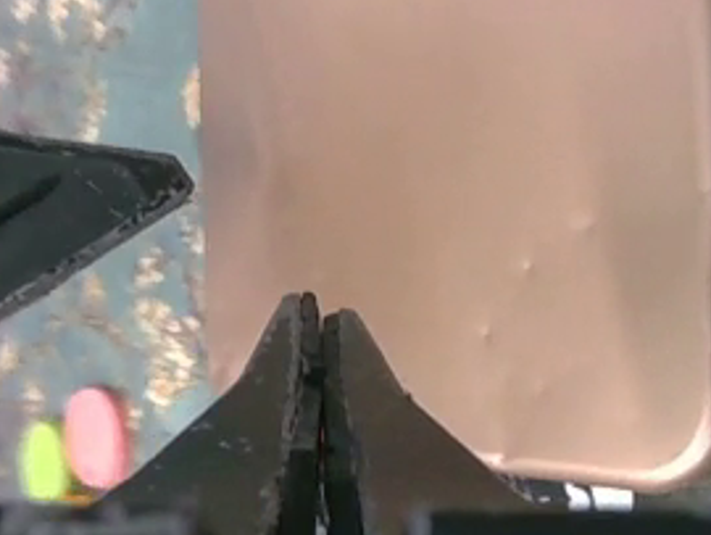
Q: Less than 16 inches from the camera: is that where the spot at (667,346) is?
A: yes
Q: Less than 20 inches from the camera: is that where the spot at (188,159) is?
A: yes
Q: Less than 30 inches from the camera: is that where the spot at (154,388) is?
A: yes
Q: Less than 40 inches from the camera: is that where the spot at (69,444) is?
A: yes
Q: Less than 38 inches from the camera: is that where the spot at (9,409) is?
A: yes
